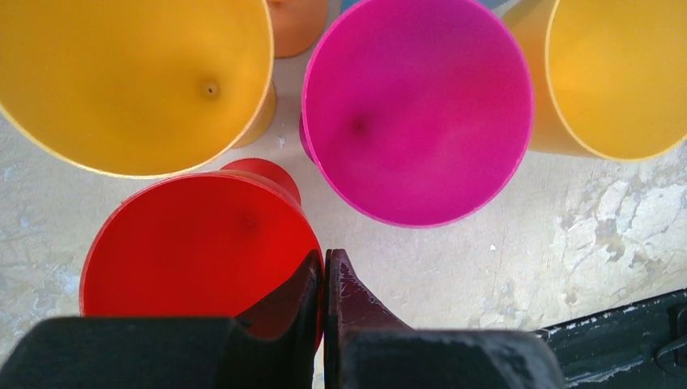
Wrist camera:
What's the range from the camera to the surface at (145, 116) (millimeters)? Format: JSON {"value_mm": 162}
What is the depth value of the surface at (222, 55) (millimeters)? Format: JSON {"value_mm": 178}
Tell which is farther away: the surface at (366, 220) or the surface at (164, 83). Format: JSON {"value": "surface at (366, 220)"}
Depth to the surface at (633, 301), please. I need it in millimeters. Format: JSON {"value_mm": 359}
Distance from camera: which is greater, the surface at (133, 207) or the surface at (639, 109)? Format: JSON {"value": "surface at (639, 109)"}
